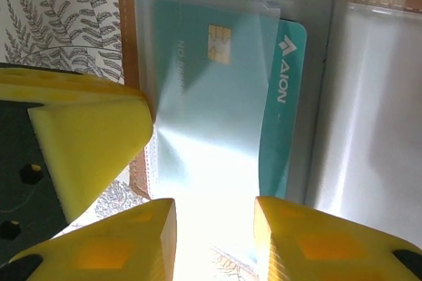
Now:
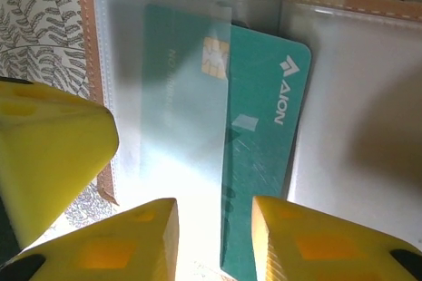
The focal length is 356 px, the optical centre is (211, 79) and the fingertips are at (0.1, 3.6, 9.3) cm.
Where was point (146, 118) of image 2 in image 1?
[183, 117]
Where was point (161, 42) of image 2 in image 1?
[201, 41]
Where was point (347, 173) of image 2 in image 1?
[398, 175]
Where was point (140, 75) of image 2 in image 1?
[181, 76]
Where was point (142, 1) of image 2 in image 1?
out of view
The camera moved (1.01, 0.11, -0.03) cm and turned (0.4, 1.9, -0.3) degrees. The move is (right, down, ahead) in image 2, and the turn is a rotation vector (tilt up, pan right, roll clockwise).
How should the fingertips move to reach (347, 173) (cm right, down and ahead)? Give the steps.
Same point in image 1: (398, 175)
Lens distortion: small
With the camera's turn undone = (398, 175) rotated by (-0.4, -1.9, 0.3) degrees = (383, 177)
Disparity in x = 383 - 347 = 36 px
Pixels from centre = 383 - 211 = 172 px
Depth = (focal length * move right - pixels from centre * move ahead) / disparity = (356 * 1.01 - 172 * (-0.03)) / 36 = (359.56 - (-5.16)) / 36 = 364.72 / 36 = 10.1 cm
Right of the camera = (x - centre x) * depth / focal length = (347 - 211) * 10.1 / 356 = 3.9 cm
Down from the camera = (y - centre y) * depth / focal length = (173 - 79) * 10.1 / 356 = 2.7 cm
Offset = (right, down, depth) - fingertips = (3.9, 2.7, 10.1) - (0.1, 3.6, 9.3) = (3.8, -0.9, 0.8) cm
Would the fingertips close on that exact spot? maybe
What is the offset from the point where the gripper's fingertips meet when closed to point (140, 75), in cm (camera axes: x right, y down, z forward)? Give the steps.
Same point in image 1: (181, 76)
Lens distortion: small
With the camera's turn undone = (181, 76) rotated by (-0.4, -1.9, 0.3) degrees = (169, 78)
Disparity in x = 169 - 140 = 29 px
Pixels from centre = 169 - 211 = -42 px
Depth = (focal length * move right - pixels from centre * move ahead) / disparity = (356 * 1.01 - (-42) * (-0.03)) / 29 = (359.56 - 1.26) / 29 = 358.3 / 29 = 12.4 cm
Right of the camera = (x - centre x) * depth / focal length = (140 - 211) * 12.4 / 356 = -2.5 cm
Down from the camera = (y - centre y) * depth / focal length = (75 - 79) * 12.4 / 356 = -0.1 cm
Offset = (right, down, depth) - fingertips = (-2.5, -0.1, 12.4) - (0.1, 3.6, 9.3) = (-2.6, -3.7, 3.1) cm
Would the fingertips close on that exact spot? no
